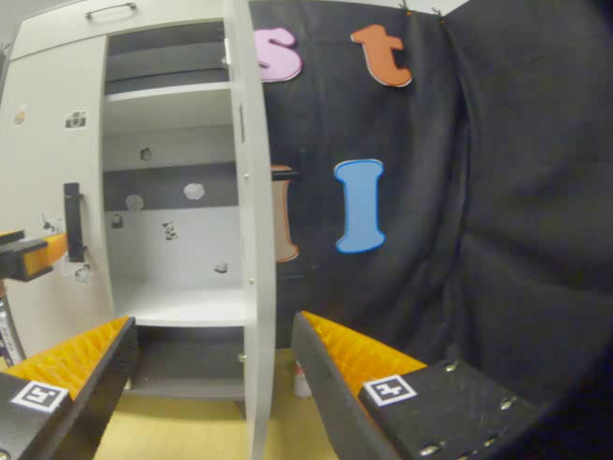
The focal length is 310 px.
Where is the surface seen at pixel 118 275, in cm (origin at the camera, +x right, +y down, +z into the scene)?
(-48.2, 15.4, 67.0)

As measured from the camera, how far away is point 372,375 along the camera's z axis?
10.6cm

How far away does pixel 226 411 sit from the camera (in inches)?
21.93

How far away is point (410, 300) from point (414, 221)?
303 millimetres

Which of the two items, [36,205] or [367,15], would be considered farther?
[367,15]

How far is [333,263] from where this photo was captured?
885 mm

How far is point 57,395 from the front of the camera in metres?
0.054

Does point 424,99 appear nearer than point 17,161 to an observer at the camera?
No

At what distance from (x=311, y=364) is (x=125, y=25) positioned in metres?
0.633

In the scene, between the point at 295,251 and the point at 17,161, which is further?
the point at 295,251

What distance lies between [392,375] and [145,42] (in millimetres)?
681

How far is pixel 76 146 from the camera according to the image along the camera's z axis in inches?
13.64

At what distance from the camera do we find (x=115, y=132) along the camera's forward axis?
0.579 m

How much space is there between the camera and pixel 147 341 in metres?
0.718

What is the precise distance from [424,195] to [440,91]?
1.297 ft

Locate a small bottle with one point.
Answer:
(299,380)

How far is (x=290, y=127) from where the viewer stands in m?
0.782

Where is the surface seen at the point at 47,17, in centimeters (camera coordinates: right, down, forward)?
(-48.2, -49.5, 27.5)
